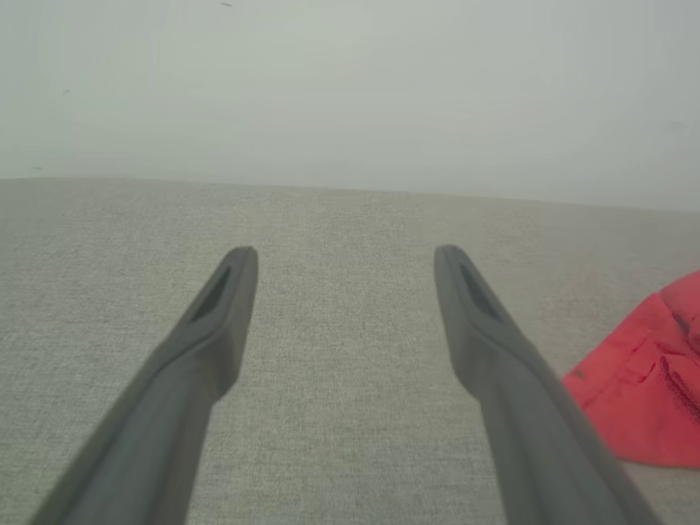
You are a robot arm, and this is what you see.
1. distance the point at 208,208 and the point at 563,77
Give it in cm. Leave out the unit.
49.6
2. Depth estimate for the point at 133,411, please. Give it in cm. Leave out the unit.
6.6
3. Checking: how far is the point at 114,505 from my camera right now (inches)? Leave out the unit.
2.2
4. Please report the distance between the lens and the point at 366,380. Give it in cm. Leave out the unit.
25.1
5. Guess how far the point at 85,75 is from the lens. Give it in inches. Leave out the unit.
21.5
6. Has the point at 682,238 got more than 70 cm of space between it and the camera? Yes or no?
No.
